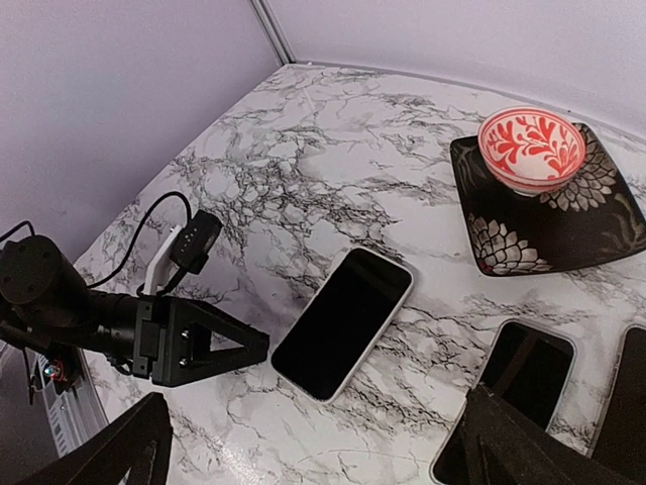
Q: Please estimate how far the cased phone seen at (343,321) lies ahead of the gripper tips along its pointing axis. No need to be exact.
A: 19 centimeters.
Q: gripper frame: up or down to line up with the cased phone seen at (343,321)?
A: Down.
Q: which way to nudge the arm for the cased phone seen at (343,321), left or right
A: Right.
